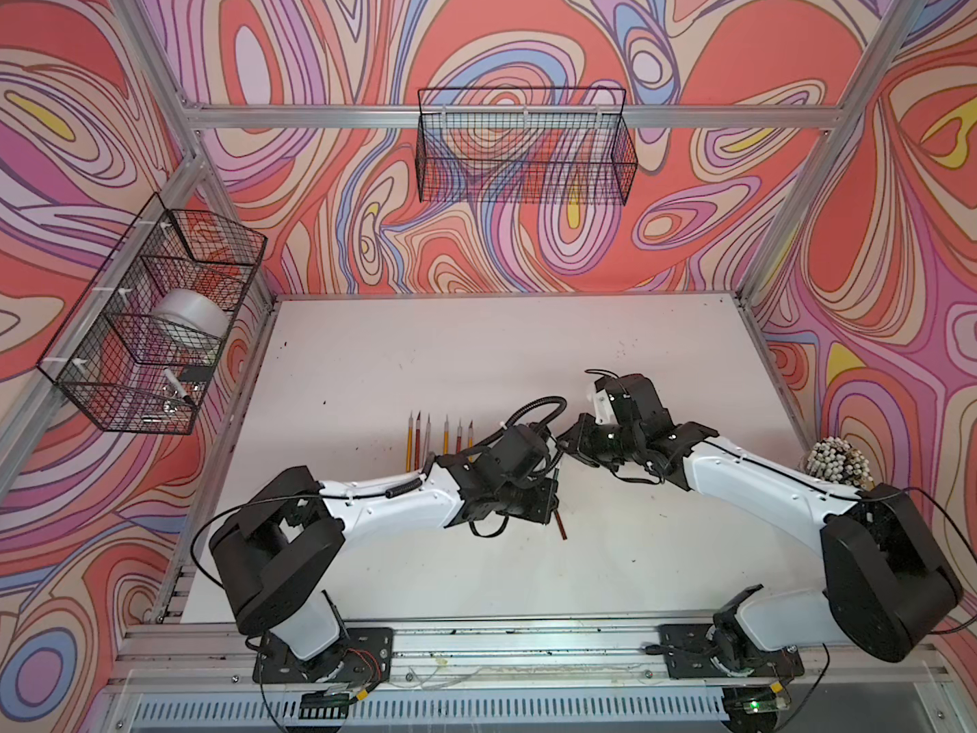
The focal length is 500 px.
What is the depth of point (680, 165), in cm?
101.8
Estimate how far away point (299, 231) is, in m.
1.12
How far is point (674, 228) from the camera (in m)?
1.14
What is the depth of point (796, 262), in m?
1.07
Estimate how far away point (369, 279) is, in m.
1.23
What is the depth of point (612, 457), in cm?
75.2
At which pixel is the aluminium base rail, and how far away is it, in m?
(575, 667), 0.746 m
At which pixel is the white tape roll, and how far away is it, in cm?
(188, 314), 75.7 cm
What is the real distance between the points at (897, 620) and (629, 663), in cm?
42.1
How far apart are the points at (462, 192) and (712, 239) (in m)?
0.59
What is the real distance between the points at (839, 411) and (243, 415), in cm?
117.1
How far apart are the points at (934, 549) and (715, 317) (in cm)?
82.5
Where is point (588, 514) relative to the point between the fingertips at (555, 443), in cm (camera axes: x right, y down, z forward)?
6.2, 13.2, 2.5
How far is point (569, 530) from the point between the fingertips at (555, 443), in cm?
15.9
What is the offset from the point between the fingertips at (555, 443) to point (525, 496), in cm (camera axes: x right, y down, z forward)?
-6.5, 4.9, -14.6
